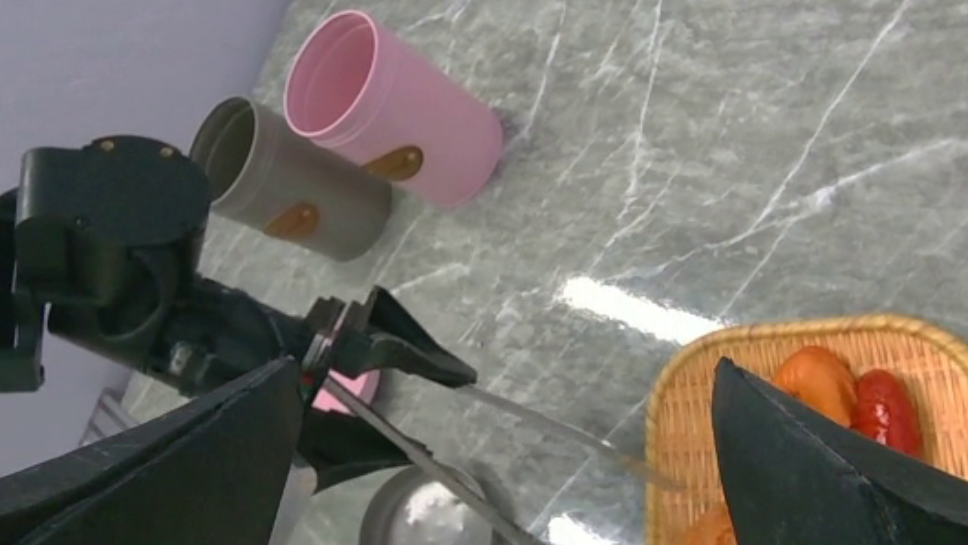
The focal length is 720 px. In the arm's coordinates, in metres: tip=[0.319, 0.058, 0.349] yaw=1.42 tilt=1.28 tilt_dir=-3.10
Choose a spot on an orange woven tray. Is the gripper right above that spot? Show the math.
Orange woven tray: pixel (956, 392)
Going straight down, the gripper lands at: (852, 488)
Error right in the picture: about 0.062 m
Error up in the picture: about 0.046 m
Picture right, in the arm's axes = (cos(yaw), sin(yaw)) = (cos(1.42), sin(1.42)) = (0.150, 0.989)
Picture up, in the arm's axes = (-sin(yaw), cos(yaw)) = (-0.989, 0.150)
Move = error right * picture right + error up * picture up = 0.062 * (0.150, 0.989) + 0.046 * (-0.989, 0.150) = (-0.036, 0.068) m
New position = tip + move = (0.319, 0.058) + (-0.036, 0.068) = (0.283, 0.126) m
Distance to move = sqrt((-0.036)^2 + 0.068^2) = 0.077 m
Lined up (within 0.02 m)? 0.077 >= 0.02, so no
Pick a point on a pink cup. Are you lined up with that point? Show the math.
Pink cup: pixel (365, 96)
Going straight down, the gripper lands at: (852, 488)
Error right in the picture: about -0.260 m
Error up in the picture: about 0.276 m
Picture right, in the arm's axes = (cos(yaw), sin(yaw)) = (cos(1.42), sin(1.42)) = (0.150, 0.989)
Picture up, in the arm's axes = (-sin(yaw), cos(yaw)) = (-0.989, 0.150)
Move = error right * picture right + error up * picture up = -0.260 * (0.150, 0.989) + 0.276 * (-0.989, 0.150) = (-0.312, -0.216) m
New position = tip + move = (0.319, 0.058) + (-0.312, -0.216) = (0.007, -0.158) m
Distance to move = sqrt((-0.312)^2 + (-0.216)^2) = 0.379 m
Lined up (within 0.02 m)? 0.379 >= 0.02, so no
